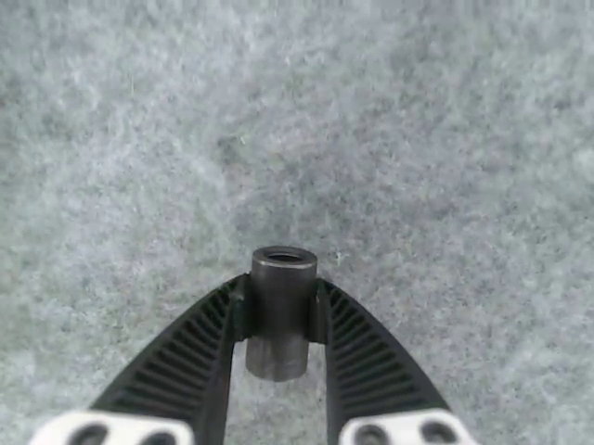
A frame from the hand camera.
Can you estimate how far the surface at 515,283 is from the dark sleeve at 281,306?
3.4 inches
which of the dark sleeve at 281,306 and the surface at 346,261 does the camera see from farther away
the surface at 346,261
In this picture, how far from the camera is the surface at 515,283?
5.8 inches
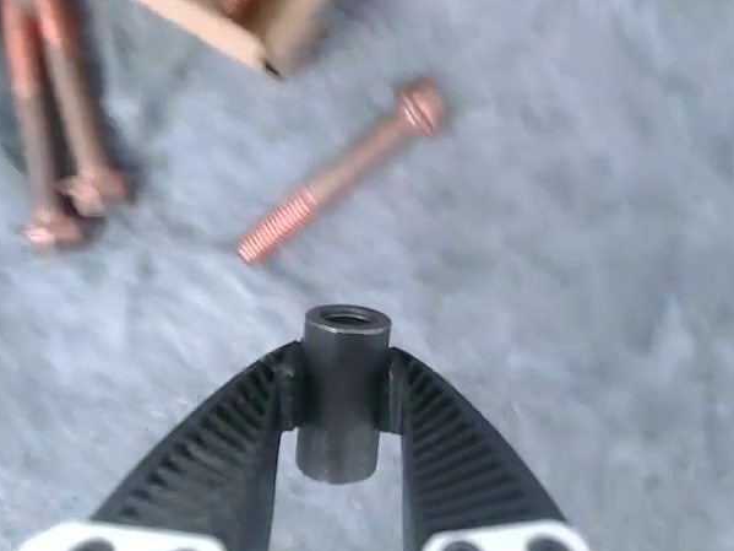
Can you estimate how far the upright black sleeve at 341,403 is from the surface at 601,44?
5.1 inches
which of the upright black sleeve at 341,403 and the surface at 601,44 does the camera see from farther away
the surface at 601,44
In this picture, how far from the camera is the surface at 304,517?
7.4 inches
